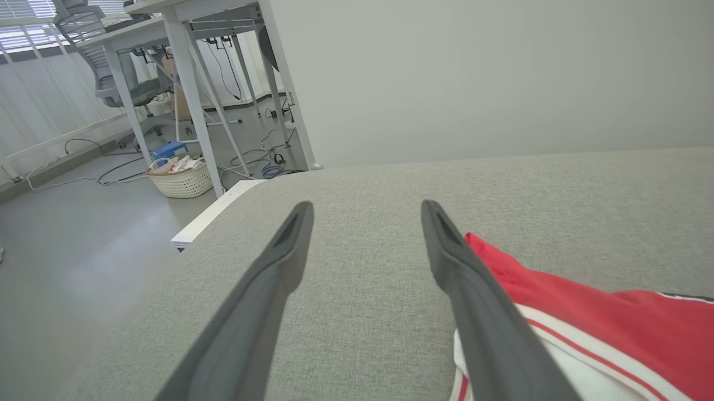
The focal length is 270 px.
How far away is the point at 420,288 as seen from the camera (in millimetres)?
246

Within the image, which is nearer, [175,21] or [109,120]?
[175,21]

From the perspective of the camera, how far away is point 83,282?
1.08 metres

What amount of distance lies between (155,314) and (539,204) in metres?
0.44

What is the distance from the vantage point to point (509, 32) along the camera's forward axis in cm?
51.6

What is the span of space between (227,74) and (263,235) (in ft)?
8.35

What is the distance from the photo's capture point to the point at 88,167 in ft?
8.04

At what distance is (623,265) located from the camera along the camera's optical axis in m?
0.22

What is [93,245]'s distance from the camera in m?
1.29

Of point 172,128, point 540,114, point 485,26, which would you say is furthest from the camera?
point 172,128

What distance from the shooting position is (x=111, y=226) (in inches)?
55.27

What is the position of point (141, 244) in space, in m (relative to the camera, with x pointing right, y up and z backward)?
(-0.979, -0.245, -1.206)

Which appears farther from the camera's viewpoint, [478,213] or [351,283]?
[478,213]

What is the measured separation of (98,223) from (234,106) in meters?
1.68

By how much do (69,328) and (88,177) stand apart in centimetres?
189.8

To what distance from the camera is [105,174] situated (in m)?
2.18

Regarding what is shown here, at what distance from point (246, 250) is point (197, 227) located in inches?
21.97

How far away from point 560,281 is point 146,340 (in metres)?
0.37

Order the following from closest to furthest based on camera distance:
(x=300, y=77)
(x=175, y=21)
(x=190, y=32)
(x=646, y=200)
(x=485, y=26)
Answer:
(x=646, y=200) → (x=485, y=26) → (x=300, y=77) → (x=175, y=21) → (x=190, y=32)

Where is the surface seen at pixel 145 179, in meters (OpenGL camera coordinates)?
(-1.482, 0.083, -1.872)

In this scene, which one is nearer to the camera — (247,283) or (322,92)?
(247,283)

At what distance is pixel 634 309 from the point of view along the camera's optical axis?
0.17 m

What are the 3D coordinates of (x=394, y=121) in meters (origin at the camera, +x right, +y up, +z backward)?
(0.094, 0.175, -0.686)
